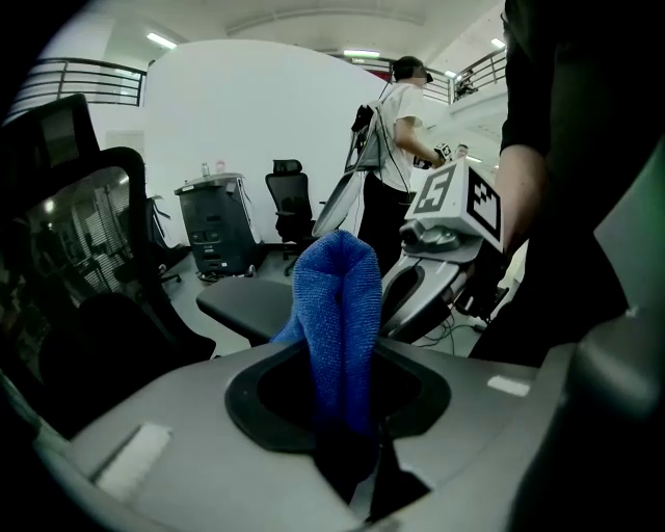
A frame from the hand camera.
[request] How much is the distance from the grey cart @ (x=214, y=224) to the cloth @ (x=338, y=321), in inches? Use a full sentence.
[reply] In the real scene, the grey cart @ (x=214, y=224) and the cloth @ (x=338, y=321) are separated by 60.7 in, point to point.
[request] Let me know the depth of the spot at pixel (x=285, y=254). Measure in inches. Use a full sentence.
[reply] The spot at pixel (x=285, y=254) lies at roughly 74.6 in from the camera.
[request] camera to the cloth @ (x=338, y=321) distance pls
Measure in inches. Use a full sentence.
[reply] The cloth @ (x=338, y=321) has a depth from the camera of 3.5 in.
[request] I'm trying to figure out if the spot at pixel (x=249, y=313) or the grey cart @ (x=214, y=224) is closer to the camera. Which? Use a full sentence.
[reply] Of the spot at pixel (x=249, y=313) and the grey cart @ (x=214, y=224), the lower depth value goes to the spot at pixel (x=249, y=313).
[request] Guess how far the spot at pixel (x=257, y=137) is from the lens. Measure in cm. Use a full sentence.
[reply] The camera sees the spot at pixel (x=257, y=137) at a depth of 137.7 cm.
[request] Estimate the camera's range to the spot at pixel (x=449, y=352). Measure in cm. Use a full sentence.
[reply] Relative to the camera, the spot at pixel (x=449, y=352) sits at a depth of 80.9 cm.
